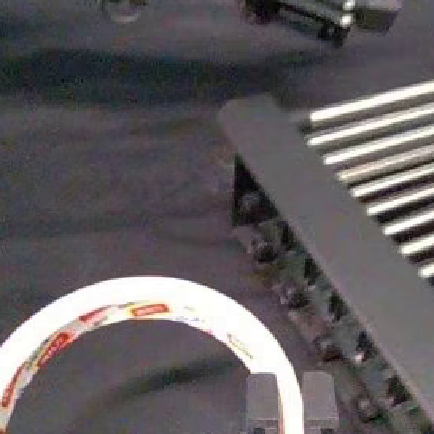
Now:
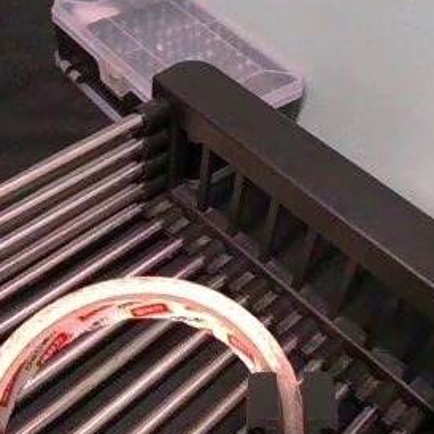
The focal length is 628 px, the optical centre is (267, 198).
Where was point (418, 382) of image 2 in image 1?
out of view
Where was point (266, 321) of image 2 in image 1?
out of view
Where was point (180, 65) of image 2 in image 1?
out of view
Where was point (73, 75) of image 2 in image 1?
out of view
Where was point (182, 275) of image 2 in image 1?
out of view
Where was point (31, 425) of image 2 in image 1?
out of view
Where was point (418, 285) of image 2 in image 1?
out of view
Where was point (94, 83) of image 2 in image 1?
out of view
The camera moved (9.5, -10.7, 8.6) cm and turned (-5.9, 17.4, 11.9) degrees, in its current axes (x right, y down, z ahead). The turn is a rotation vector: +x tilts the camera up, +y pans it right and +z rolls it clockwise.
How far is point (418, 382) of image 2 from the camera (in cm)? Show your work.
Match in image 1: out of view, so can't triangulate
Depth: about 28.2 cm
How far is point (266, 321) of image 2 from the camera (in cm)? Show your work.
Match in image 1: out of view, so can't triangulate
Depth: about 30.3 cm
